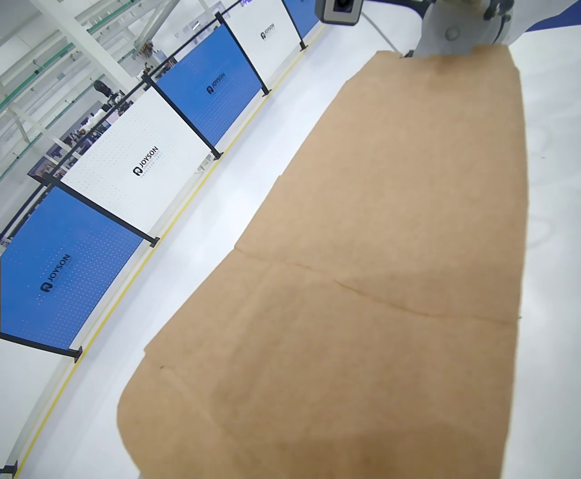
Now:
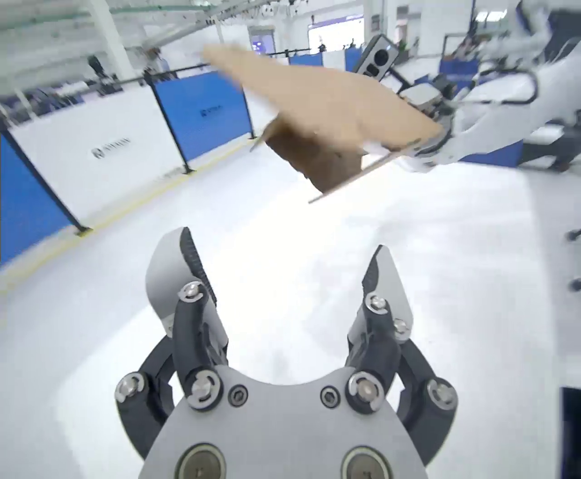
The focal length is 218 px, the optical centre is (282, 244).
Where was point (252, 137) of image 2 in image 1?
[266, 92]
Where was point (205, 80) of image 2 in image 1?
[201, 52]
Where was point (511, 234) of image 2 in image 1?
out of view
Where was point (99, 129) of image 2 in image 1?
[129, 148]
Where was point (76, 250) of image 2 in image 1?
[155, 259]
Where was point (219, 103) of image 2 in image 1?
[221, 72]
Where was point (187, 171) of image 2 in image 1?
[216, 156]
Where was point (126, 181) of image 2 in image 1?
[170, 186]
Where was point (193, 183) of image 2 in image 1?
[226, 166]
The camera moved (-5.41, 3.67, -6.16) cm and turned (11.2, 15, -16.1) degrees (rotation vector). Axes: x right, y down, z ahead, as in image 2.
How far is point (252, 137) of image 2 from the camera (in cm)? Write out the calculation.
Match in image 1: (266, 92)
Lens distortion: small
Without the rotation = (266, 92) rotated by (-11.2, -15, 16.1) degrees = (247, 139)
Parallax in x = 247 - 252 = -5 px, too small to triangulate
Depth by eye ≈ 376.4 cm
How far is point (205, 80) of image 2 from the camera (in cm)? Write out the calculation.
Match in image 1: (201, 52)
Lens distortion: too large to triangulate
Depth by eye ≈ 281.0 cm
